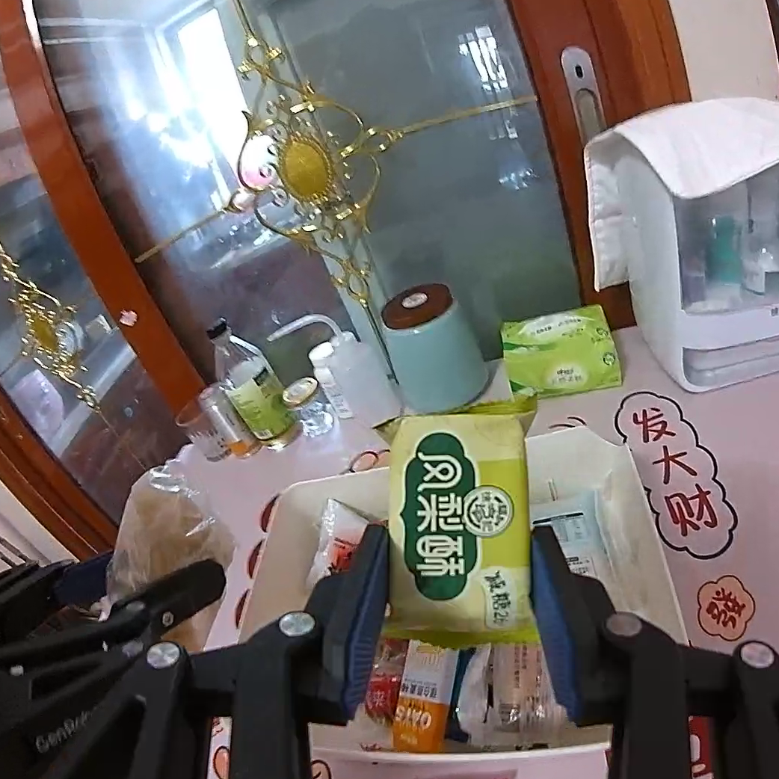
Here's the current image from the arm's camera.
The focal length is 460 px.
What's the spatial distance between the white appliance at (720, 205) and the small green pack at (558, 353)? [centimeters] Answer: Somewhere around 23.6cm.
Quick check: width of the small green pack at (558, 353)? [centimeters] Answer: About 12.3cm across.
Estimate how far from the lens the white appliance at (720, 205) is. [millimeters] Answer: 330mm from the camera.
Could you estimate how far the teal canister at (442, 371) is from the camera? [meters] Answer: 0.522m.
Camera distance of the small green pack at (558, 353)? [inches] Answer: 19.2in.
